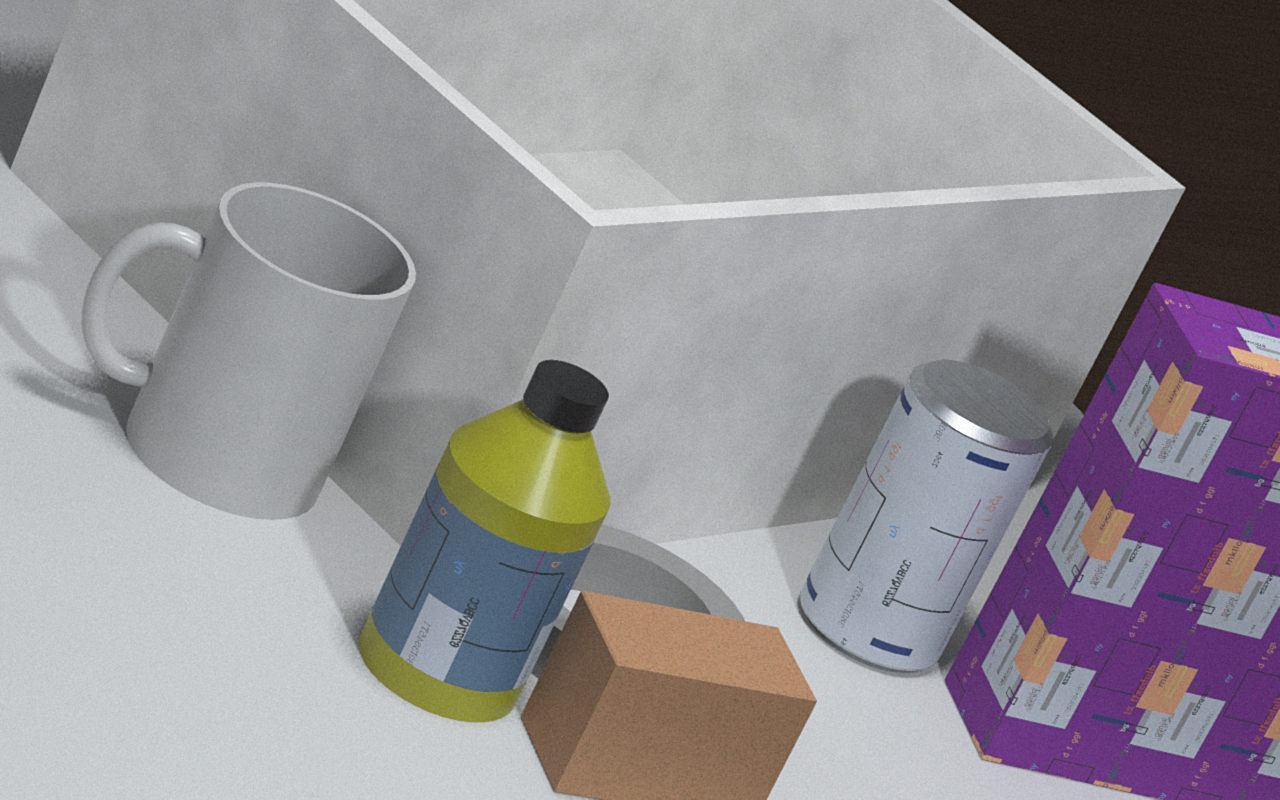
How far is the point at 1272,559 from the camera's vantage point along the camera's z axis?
6.350 feet

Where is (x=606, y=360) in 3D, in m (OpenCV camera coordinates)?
(-0.014, -0.016, 1.894)

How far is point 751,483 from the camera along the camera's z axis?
2.028 metres

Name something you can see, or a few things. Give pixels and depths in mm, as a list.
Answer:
- bottle (493,551): 1779 mm
- mug (257,346): 1846 mm

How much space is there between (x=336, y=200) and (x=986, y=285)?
1.018ft

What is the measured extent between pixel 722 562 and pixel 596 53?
0.359 metres

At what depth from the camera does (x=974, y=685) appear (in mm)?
1979

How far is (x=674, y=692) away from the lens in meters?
1.787

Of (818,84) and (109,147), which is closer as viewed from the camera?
(109,147)

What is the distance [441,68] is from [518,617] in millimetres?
475

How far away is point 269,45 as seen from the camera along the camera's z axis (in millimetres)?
1943

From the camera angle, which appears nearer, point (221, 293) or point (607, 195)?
point (221, 293)

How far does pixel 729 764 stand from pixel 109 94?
0.425m

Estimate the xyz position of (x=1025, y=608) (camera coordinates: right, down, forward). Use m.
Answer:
(0.160, 0.087, 1.953)

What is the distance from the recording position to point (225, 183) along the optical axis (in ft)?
6.453

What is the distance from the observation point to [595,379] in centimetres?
179.2

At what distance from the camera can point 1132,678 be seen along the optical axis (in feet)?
6.407

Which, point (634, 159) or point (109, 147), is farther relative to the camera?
point (634, 159)
